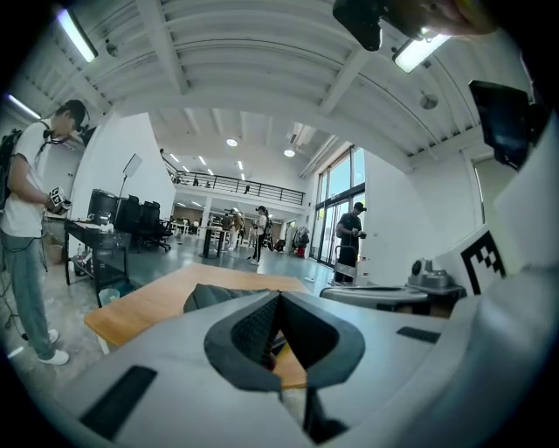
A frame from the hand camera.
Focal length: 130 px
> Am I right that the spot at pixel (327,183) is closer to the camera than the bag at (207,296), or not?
no
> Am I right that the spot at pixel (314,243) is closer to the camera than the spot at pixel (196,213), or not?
yes
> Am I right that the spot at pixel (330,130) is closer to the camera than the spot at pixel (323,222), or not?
yes
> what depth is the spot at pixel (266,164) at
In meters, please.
6.91 meters
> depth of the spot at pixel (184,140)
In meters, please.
6.10 meters
